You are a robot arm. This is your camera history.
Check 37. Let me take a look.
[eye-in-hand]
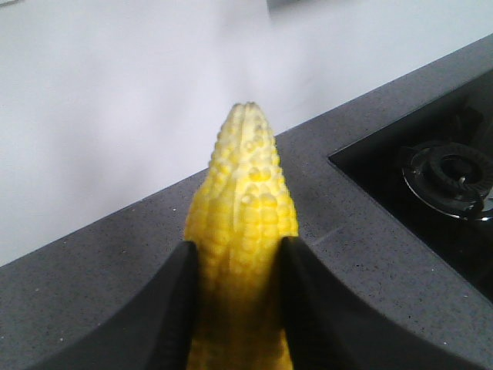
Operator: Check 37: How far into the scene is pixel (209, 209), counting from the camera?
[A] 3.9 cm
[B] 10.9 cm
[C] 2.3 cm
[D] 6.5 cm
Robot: B
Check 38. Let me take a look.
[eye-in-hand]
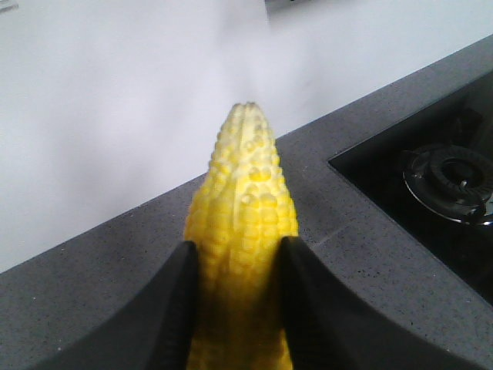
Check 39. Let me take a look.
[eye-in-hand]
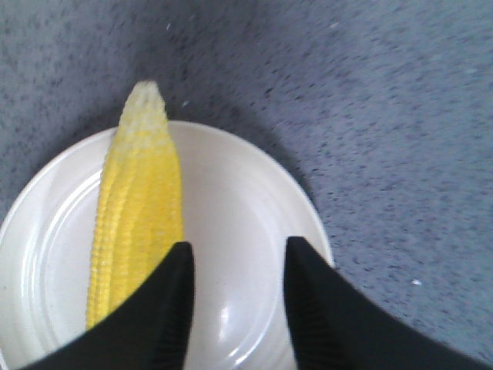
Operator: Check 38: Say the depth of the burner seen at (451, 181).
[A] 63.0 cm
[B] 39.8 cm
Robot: A
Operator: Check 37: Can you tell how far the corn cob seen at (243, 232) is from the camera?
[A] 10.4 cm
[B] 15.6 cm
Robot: A
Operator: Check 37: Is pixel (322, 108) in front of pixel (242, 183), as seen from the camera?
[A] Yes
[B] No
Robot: B
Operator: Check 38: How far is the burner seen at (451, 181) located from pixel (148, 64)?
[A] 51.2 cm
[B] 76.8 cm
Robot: A
